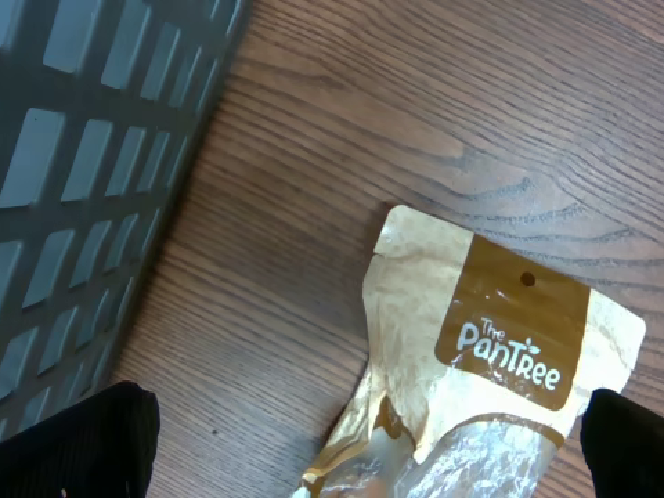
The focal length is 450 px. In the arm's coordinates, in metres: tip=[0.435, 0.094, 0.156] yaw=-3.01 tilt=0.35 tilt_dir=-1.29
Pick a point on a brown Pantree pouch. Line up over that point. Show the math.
Brown Pantree pouch: at (500, 339)
Where the gripper would land: (377, 289)
Error right in the picture ≈ 0.058 m
Error up in the picture ≈ -0.022 m
Picture right, in the arm's axes = (cos(yaw), sin(yaw)) = (cos(-3.01), sin(-3.01)) = (-0.991, -0.131)
Picture up, in the arm's axes = (-sin(yaw), cos(yaw)) = (0.131, -0.991)
Move = error right × picture right + error up × picture up = 0.058 × (-0.991, -0.131) + (-0.022) × (0.131, -0.991) = (-0.060, 0.014) m
Target = tip + move = (0.435, 0.094) + (-0.060, 0.014) = (0.375, 0.108) m
Distance to move = √((-0.060)² + 0.014²) = 0.062 m
Lined up before the move (within 0.02 m)? 0.062 ≥ 0.02, so no
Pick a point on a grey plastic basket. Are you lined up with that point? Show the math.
Grey plastic basket: at (74, 83)
Where the gripper would land: (377, 289)
Error right in the picture ≈ -0.074 m
Error up in the picture ≈ 0.072 m
Picture right, in the arm's axes = (cos(yaw), sin(yaw)) = (cos(-3.01), sin(-3.01)) = (-0.991, -0.131)
Picture up, in the arm's axes = (-sin(yaw), cos(yaw)) = (0.131, -0.991)
Move = error right × picture right + error up × picture up = -0.074 × (-0.991, -0.131) + 0.072 × (0.131, -0.991) = (0.083, -0.062) m
Target = tip + move = (0.435, 0.094) + (0.083, -0.062) = (0.518, 0.032) m
Distance to move = √(0.083² + (-0.062)²) = 0.104 m
Lined up (within 0.02 m)? 0.104 ≥ 0.02, so no
